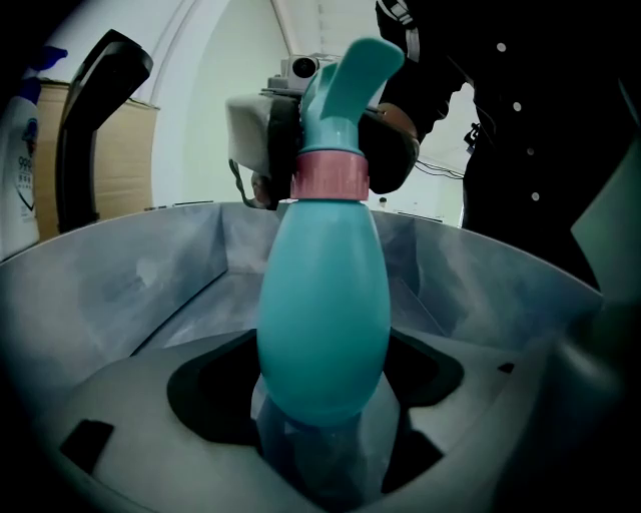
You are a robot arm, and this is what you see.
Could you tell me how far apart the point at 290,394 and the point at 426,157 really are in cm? 457.6
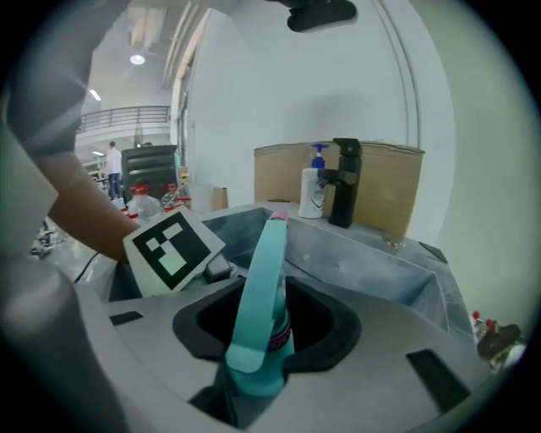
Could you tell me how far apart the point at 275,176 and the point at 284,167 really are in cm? 5.8
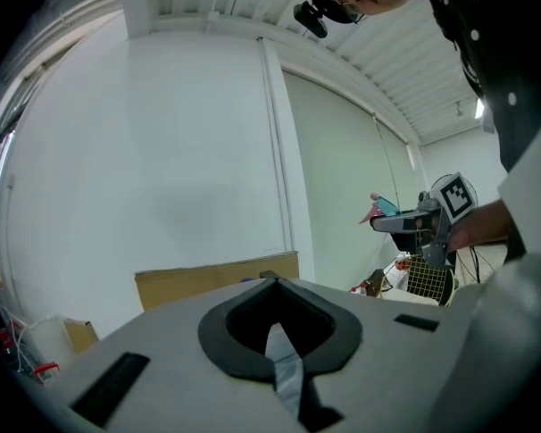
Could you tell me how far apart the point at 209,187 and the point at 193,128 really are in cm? 28.0
